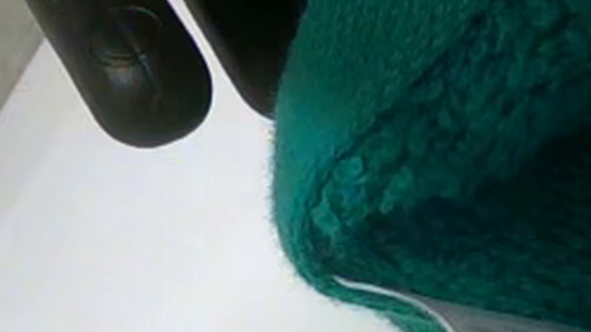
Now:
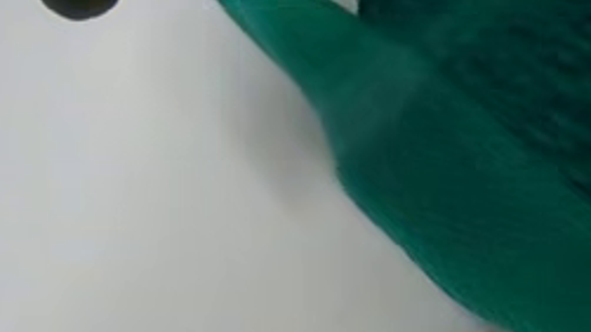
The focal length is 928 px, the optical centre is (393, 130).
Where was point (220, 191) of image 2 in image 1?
out of view
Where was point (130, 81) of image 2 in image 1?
[272, 284]
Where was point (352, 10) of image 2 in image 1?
moved
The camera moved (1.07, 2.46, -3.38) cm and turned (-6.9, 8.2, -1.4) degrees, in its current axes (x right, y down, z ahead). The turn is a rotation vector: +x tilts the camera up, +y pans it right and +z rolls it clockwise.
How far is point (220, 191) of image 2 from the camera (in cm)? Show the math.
In image 1: out of view, so can't triangulate
Depth ≈ 22.0 cm
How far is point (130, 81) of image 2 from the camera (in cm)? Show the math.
In image 1: (272, 284)
Lens distortion: small
With the camera's turn undone = (272, 284) rotated by (6.9, -8.2, 1.4) degrees = (133, 169)
Parallax in y = 169 − 81 = 88 px
Pixels from centre = 169 − 130 = 39 px
Depth = (focal length × move down − pixels from centre × move ahead) / parallax = (928 × 2.46 − 39 × (-3.38)) / 88 = (2282.88 − (-131.82)) / 88 = 2414.7 / 88 = 27.4 cm
